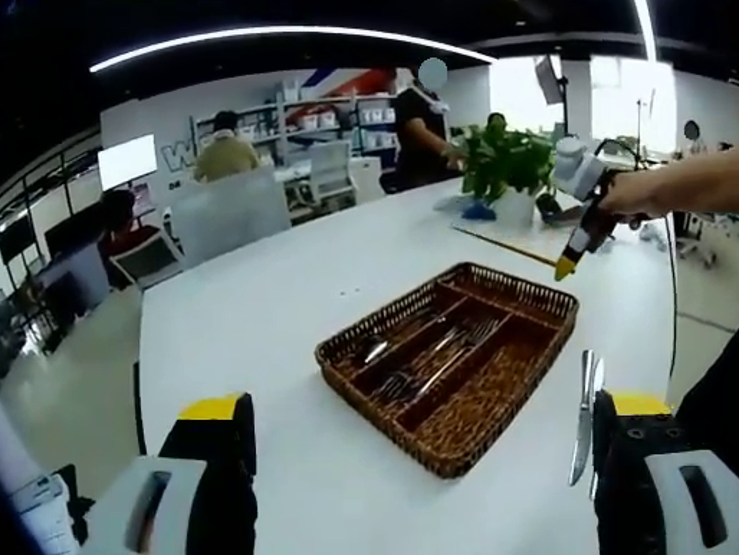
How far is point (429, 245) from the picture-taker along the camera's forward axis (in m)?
0.813

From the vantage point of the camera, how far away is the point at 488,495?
233 millimetres

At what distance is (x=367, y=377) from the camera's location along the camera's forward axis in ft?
1.279

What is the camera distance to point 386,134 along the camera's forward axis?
4914mm

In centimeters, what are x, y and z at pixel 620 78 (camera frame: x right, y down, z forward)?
(383.2, -320.0, 275.0)

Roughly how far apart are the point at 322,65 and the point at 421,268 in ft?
17.354

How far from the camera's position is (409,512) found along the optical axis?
236mm

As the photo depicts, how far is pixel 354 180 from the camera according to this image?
298.3 centimetres

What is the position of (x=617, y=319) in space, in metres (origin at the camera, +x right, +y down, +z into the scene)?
(0.436, 0.081, 0.404)

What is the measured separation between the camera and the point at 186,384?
44.2 centimetres

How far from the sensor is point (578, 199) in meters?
0.306

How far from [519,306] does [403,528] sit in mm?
414

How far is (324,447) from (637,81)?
563.6cm

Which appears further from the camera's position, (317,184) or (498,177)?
(317,184)

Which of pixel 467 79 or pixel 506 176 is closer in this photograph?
pixel 506 176

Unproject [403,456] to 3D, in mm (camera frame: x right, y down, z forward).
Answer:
(32, 203, 300)

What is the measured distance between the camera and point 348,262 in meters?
0.789

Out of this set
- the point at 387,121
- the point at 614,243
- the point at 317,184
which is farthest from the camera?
the point at 387,121

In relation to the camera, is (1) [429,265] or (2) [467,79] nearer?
(1) [429,265]

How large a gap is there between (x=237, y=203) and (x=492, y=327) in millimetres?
1019

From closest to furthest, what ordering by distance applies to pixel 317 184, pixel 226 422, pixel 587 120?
pixel 226 422 → pixel 317 184 → pixel 587 120

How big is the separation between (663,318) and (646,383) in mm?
198

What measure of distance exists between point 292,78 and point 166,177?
107.75 inches
